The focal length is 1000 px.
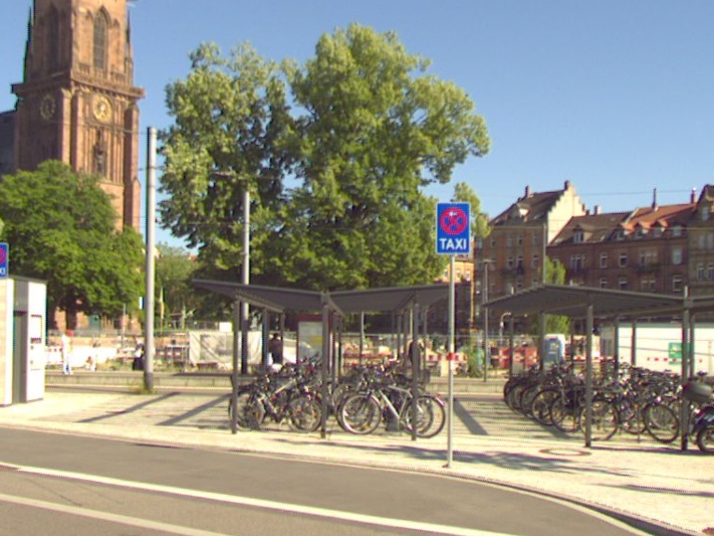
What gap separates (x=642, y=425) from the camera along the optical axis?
17.3m

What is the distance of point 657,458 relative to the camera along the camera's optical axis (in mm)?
15495

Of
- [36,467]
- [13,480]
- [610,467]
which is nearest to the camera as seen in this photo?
[13,480]

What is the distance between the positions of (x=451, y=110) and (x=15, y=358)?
4248 centimetres

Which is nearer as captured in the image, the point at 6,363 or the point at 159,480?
the point at 159,480

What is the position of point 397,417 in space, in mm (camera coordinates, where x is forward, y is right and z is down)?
(17133, 658, 2479)

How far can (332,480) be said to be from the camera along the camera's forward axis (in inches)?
440

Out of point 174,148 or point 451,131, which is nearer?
point 451,131

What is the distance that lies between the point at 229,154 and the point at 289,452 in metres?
49.2

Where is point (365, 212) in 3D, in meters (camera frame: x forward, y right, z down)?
(64.44, 0.37, -3.38)

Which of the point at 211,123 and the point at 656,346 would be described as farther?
the point at 211,123

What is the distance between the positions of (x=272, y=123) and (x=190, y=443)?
52791mm

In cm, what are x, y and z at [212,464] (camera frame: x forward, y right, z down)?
(1249, -184, 242)

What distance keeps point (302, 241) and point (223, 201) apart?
5.45m

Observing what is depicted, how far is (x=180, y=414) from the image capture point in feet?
71.1

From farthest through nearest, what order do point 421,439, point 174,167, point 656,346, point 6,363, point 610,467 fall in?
point 174,167 > point 656,346 > point 6,363 > point 421,439 > point 610,467

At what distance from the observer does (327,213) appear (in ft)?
205

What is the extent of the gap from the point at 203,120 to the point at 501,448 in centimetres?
4956

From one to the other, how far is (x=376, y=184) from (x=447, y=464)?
46666mm

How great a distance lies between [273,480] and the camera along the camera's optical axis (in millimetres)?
11262

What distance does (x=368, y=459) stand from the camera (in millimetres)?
13490

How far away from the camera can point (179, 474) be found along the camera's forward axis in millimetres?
11613

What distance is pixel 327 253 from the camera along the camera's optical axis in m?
59.9
